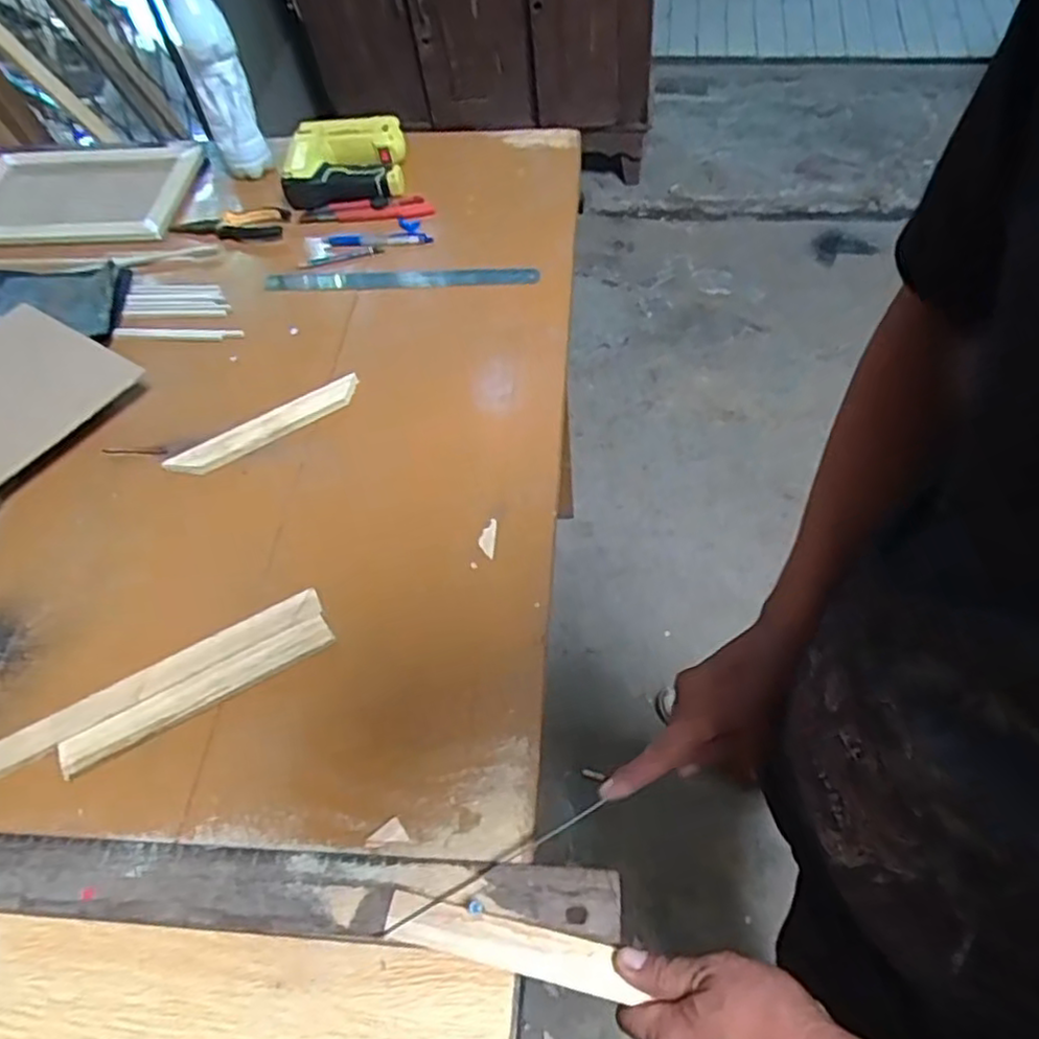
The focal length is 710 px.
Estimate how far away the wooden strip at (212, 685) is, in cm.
55.3
